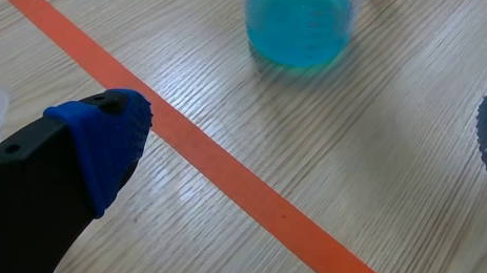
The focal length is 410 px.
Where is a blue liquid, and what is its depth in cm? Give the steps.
Position in the image: (298, 23)
Edges: (246, 18), (349, 28)
Span in pixels = √((349 - 246)² + (28 - 18)²) = 103 px
Actual span ≈ 6.9 cm
Distance from the camera = focal length · actual span / span in pixels = 410 · 6.9 / 103 = 27.5 cm
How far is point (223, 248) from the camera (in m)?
0.218
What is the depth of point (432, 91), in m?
0.283
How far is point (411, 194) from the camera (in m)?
0.238
